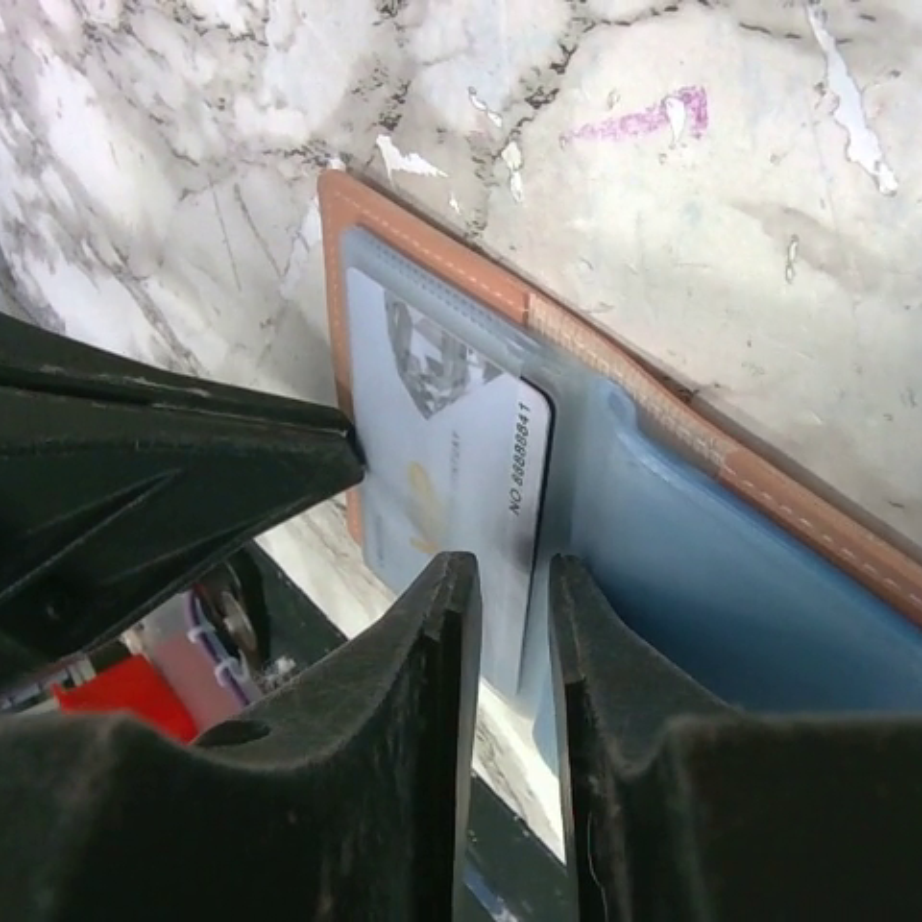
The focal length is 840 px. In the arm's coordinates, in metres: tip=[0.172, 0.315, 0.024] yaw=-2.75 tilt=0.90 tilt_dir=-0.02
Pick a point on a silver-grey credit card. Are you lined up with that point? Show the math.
Silver-grey credit card: pixel (456, 421)
Spot straight below the gripper: (532, 561)
Error right in the picture ≈ -0.019 m
Error up in the picture ≈ 0.021 m
Picture right, in the arm's axes = (cos(yaw), sin(yaw)) = (cos(-2.75), sin(-2.75)) = (-0.924, -0.382)
Picture up, in the arm's axes = (-sin(yaw), cos(yaw)) = (0.382, -0.924)
Move = error right × picture right + error up × picture up = -0.019 × (-0.924, -0.382) + 0.021 × (0.382, -0.924) = (0.026, -0.012) m
Goal = tip + move = (0.172, 0.315) + (0.026, -0.012) = (0.198, 0.303) m
Distance to move = √(0.026² + (-0.012)²) = 0.029 m
Lined up (within 0.02 m)? 0.029 ≥ 0.02, so no
